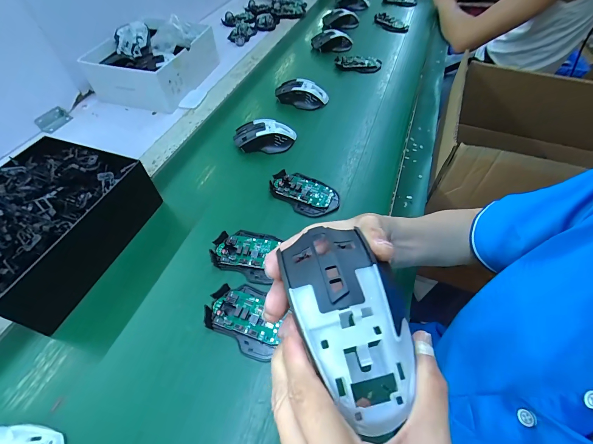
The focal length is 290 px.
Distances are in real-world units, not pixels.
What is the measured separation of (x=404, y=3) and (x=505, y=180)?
79.3 cm

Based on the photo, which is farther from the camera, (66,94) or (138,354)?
(66,94)

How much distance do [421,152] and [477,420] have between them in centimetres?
42.8

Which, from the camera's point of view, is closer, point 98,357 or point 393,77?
point 98,357

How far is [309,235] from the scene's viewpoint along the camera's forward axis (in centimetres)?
19.6

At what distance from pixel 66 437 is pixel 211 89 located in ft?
2.13

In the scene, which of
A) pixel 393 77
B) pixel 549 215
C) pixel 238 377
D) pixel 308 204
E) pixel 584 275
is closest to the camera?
pixel 584 275

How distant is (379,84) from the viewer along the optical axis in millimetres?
683

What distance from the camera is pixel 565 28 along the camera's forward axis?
2.454ft

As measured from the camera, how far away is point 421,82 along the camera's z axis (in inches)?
27.19

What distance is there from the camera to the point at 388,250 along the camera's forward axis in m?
0.17

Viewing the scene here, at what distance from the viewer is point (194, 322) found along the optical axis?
1.160 feet

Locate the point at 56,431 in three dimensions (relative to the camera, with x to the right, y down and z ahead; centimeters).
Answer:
(-23.7, 20.7, 28.8)

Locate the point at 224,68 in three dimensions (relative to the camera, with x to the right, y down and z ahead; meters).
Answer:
(-0.179, -0.379, 0.719)

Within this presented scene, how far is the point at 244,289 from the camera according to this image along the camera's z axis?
1.233ft

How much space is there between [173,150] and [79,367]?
372 millimetres

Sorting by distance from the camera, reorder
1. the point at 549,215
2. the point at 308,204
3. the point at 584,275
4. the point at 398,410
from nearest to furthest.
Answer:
the point at 398,410, the point at 584,275, the point at 549,215, the point at 308,204

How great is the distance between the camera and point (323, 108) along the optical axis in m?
0.61

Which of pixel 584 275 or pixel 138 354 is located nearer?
pixel 584 275

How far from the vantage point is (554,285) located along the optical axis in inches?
8.48

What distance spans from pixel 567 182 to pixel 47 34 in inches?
33.88

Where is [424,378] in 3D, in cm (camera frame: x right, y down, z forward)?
(6.6, 8.1, 15.1)

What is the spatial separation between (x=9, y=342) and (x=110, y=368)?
0.460 feet
